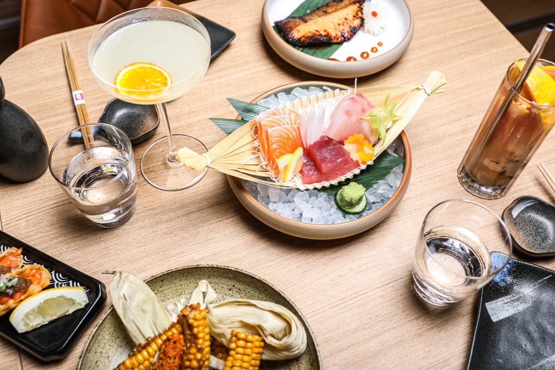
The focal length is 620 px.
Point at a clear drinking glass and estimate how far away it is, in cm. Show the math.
Position in the image: (172, 67)
Edge pixels: (140, 9), (178, 188)
Span in the image = √((178 - 140)² + (188 - 9)²) = 183 px
True span ≈ 20.0 cm
Distance from the camera = focal length · true span / span in the image = 620 · 20.0 / 183 = 67.8 cm
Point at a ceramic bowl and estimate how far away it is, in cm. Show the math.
Position in the image: (312, 227)
Edge pixels: (229, 184), (400, 199)
Span in the image = √((400 - 229)² + (199 - 184)²) = 172 px
True span ≈ 17.7 cm
Distance from the camera = focal length · true span / span in the image = 620 · 17.7 / 172 = 63.8 cm
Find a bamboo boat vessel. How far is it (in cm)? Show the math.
Position in the image: (246, 135)
Edge pixels: (184, 164), (444, 91)
Span in the image = √((444 - 184)² + (164 - 91)²) = 270 px
True span ≈ 30.0 cm
Distance from the camera = focal length · true span / span in the image = 620 · 30.0 / 270 = 68.9 cm
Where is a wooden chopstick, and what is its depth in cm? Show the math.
Position in the image: (77, 94)
Edge pixels: (64, 42), (89, 146)
Span in the image = √((89 - 64)² + (146 - 42)²) = 107 px
True span ≈ 12.8 cm
Distance from the camera = focal length · true span / span in the image = 620 · 12.8 / 107 = 74.2 cm
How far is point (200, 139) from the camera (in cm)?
73.8
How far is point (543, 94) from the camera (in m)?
0.61
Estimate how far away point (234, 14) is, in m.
0.87
